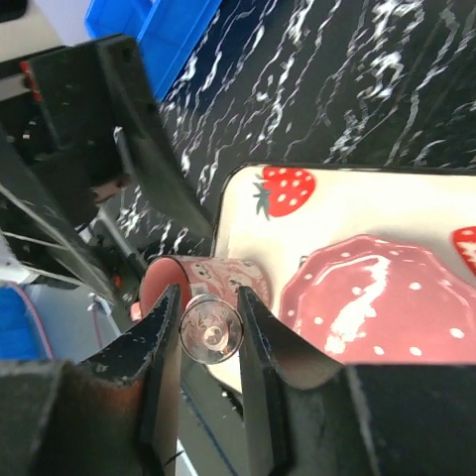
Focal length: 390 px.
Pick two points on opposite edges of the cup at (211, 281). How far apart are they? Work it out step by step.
Actual span ≈ 13.6 cm
Edge pixels: (140, 287), (266, 277)
Span in pixels = √((266 - 140)² + (287 - 277)²) = 126 px
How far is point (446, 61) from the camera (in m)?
0.32
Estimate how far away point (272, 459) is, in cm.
6.6
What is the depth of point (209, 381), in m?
0.50
